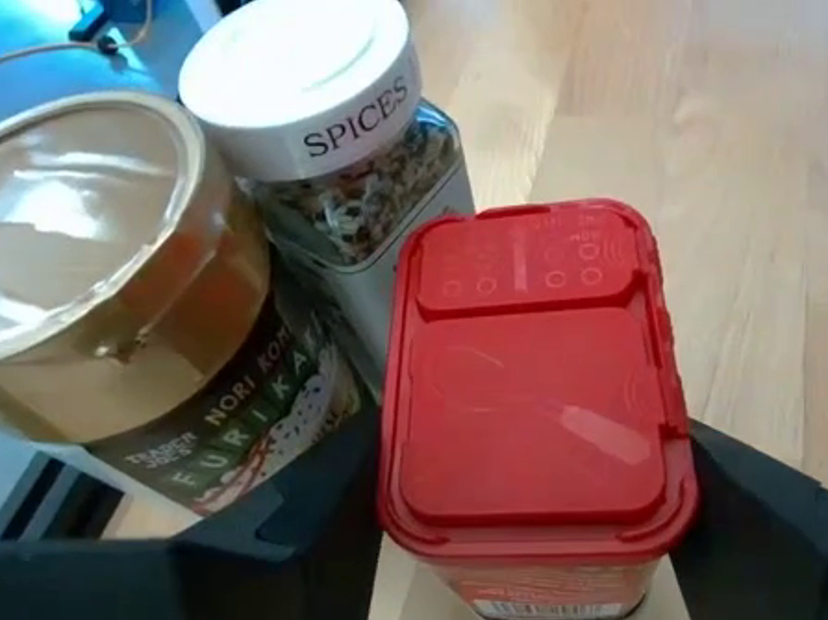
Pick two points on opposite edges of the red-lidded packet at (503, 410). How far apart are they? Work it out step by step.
Real size ≈ 4.7 cm
Opposite edges: (384, 410), (686, 410)
Size in pixels = 686 − 384 = 302 px
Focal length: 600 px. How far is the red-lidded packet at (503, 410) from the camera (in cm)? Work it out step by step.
Distance = focal length × real size ÷ size in pixels = 600 × 4.7 ÷ 302 = 9.3 cm
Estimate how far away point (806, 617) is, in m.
0.063
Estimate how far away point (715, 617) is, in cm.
8.2
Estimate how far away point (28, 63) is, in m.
2.209
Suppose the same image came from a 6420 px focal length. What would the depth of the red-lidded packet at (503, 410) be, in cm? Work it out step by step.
Distance = focal length × real size ÷ size in pixels = 6420 × 4.7 ÷ 302 = 99.9 cm
